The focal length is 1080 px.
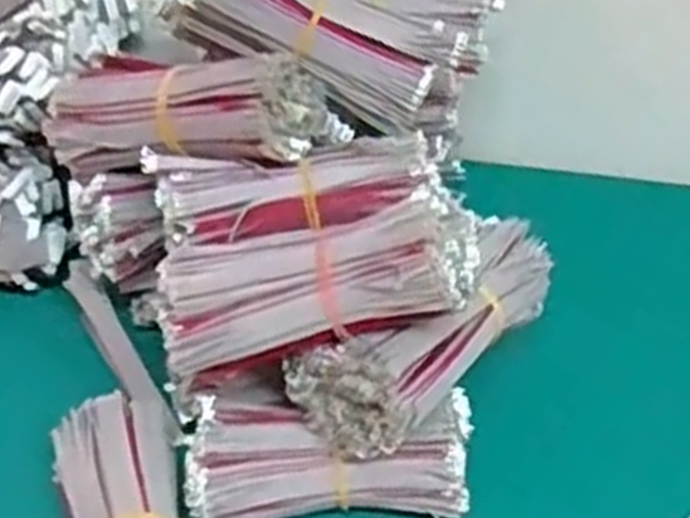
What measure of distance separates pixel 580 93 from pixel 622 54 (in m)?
0.026

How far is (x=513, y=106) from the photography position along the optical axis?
1.706 feet

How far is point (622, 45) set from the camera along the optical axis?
514 millimetres

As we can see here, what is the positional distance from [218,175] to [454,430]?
11.9 cm

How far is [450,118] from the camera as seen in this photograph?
429 millimetres

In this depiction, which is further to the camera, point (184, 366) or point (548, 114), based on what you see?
point (548, 114)

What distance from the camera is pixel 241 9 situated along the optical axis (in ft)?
1.221

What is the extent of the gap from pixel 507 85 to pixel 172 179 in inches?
8.04

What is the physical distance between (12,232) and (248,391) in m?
0.132

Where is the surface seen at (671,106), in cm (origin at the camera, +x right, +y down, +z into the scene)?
(15.6, -7.3, 52.3)

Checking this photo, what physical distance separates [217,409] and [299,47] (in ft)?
0.427

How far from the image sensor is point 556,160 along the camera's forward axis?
0.532 metres

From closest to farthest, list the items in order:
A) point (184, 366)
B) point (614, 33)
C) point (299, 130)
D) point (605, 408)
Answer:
point (184, 366) → point (299, 130) → point (605, 408) → point (614, 33)

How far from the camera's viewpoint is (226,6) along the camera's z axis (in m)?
0.371

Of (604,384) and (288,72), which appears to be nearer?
(288,72)

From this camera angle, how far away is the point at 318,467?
1.191 ft

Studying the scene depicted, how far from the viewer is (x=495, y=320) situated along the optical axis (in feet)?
1.233

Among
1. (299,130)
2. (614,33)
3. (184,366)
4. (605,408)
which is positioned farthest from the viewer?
(614,33)

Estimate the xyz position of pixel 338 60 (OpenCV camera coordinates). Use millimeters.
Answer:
(-2, -70, 384)

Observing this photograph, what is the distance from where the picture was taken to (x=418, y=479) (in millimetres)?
361

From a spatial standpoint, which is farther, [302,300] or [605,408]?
[605,408]

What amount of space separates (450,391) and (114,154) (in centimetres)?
14.8

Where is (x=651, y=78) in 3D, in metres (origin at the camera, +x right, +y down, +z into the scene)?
(0.146, -0.086, 0.519)
